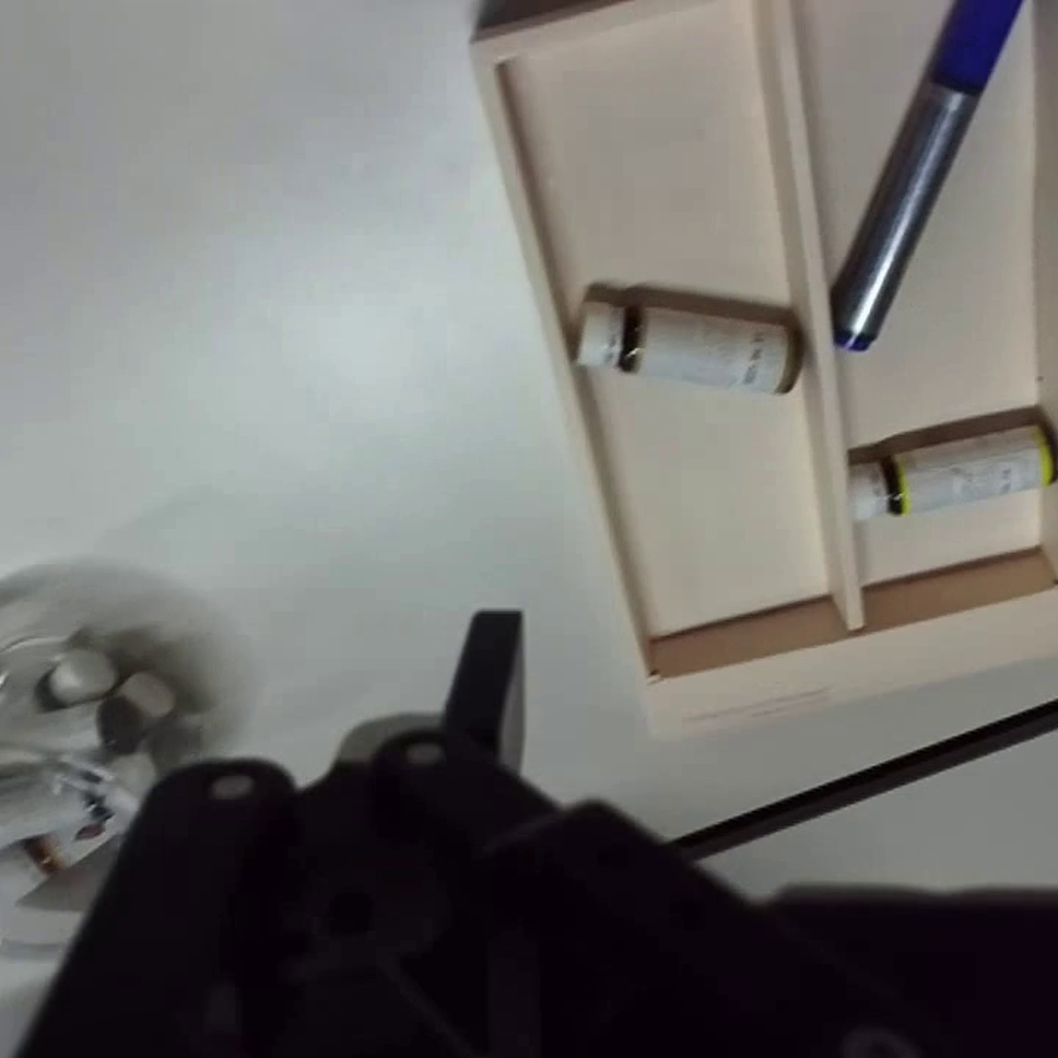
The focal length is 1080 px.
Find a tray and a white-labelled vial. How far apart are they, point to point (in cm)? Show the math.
Tray: pixel (869, 654), depth ≈ 45.2 cm
White-labelled vial: pixel (972, 469), depth ≈ 40.9 cm
Offset in the image plane ≈ 8.0 cm
Depth offset = 45.2 - 40.9 = 4.3 cm
Straight-line distance = sqrt(offset in the image plane^2 + depth offset^2) = sqrt(8.0^2 + 4.3^2) = 9.1 cm
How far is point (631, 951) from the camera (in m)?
0.082
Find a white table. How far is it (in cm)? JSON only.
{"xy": [287, 293], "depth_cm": 38.1}
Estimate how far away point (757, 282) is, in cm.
38.4
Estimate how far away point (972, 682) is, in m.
0.495
